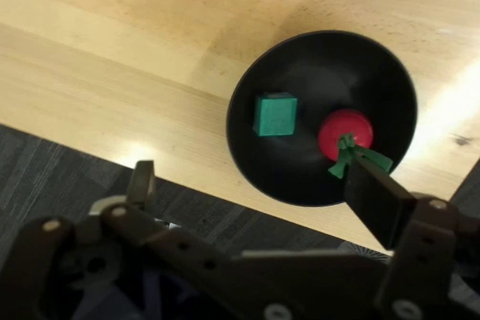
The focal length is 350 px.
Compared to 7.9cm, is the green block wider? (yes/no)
no
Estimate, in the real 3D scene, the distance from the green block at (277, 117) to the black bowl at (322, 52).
7.7cm
